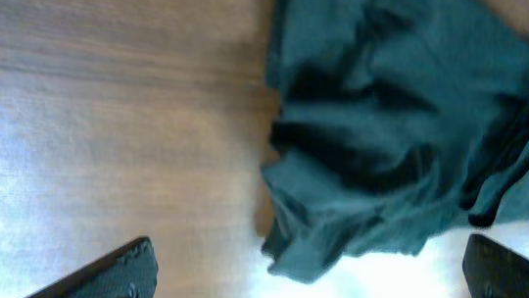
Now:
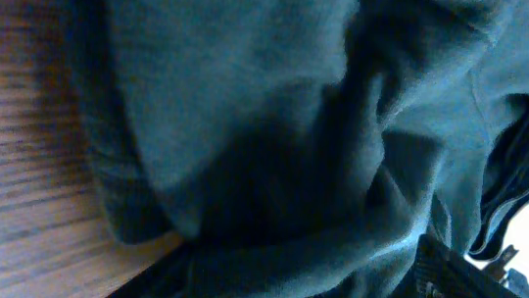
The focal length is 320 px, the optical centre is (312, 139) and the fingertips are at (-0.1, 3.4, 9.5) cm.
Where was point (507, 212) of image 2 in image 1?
[503, 186]
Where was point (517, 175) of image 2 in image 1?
[505, 156]
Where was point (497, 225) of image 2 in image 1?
[492, 196]
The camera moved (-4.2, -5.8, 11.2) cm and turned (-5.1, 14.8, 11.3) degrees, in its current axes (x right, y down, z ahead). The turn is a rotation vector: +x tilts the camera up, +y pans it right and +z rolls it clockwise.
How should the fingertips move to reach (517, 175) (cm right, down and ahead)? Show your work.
Match in image 1: (505, 156)
Lens distortion: small
Without the rotation = (505, 156) rotated by (5.1, -14.8, -11.3) degrees = (403, 101)
Shift in x = 403 - 517 = -114 px
Pixels from centre = 403 - 312 = 91 px
Depth = (focal length * move right - pixels from centre * move ahead) / shift = (320 * (-4.2) - 91 * 11.2) / (-114) = (-1344 - 1019.2) / (-114) = -2363.2 / (-114) = 20.7 cm
Right of the camera ≈ 13.4 cm
Down from the camera ≈ 2.4 cm
From the fingertips = (right, down, depth) - fingertips = (13.4, 2.4, 20.7) - (-0.1, 3.4, 9.5) = (13.5, -1.0, 11.2) cm
Would the fingertips close on that exact spot? no
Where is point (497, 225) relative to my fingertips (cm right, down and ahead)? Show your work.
Match in image 1: (492, 196)
Lens distortion: small
Without the rotation = (492, 196) rotated by (5.1, -14.8, -11.3) degrees = (399, 138)
Shift in x = 399 - 497 = -98 px
Pixels from centre = 399 - 312 = 87 px
Depth = (focal length * move right - pixels from centre * move ahead) / shift = (320 * (-4.2) - 87 * 11.2) / (-98) = (-1344 - 974.4) / (-98) = -2318.4 / (-98) = 23.7 cm
Right of the camera ≈ 13.9 cm
Down from the camera ≈ 6.4 cm
From the fingertips = (right, down, depth) - fingertips = (13.9, 6.4, 23.7) - (-0.1, 3.4, 9.5) = (14.0, 3.0, 14.2) cm
Would the fingertips close on that exact spot? no
